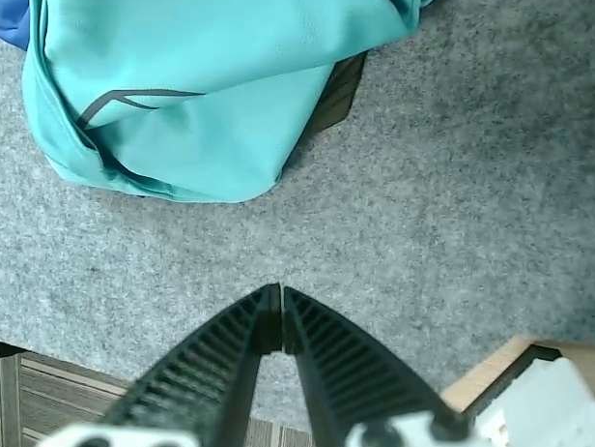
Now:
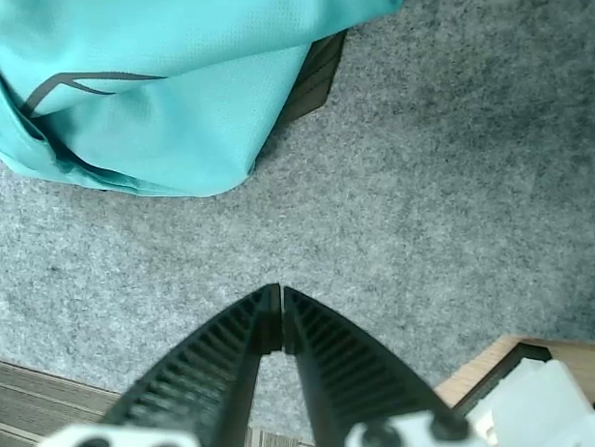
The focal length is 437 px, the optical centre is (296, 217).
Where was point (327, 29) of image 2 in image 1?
[349, 50]
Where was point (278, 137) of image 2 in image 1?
[303, 148]
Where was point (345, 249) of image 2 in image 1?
[364, 252]
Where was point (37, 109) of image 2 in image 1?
[90, 122]
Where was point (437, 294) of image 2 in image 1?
[451, 296]
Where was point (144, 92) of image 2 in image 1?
[185, 107]
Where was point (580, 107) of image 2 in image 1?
[586, 121]
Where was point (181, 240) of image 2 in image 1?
[211, 243]
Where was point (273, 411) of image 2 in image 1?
[294, 407]
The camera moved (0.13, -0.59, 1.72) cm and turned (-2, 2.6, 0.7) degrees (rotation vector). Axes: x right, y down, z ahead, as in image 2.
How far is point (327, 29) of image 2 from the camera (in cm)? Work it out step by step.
Match in image 1: (349, 50)
Lens distortion: small
With the camera's turn undone = (349, 50) rotated by (2, -2.6, -0.7) degrees = (327, 33)
Parallax in y = 33 - 29 = 4 px, too small to triangulate
Estimated depth ~ 15.9 cm
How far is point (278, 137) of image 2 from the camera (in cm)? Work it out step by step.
Match in image 1: (303, 148)
Lens distortion: small
With the camera's turn undone = (303, 148) rotated by (2, -2.6, -0.7) degrees = (282, 132)
Parallax in y = 132 - 137 = -5 px, too small to triangulate
Estimated depth ~ 22.4 cm
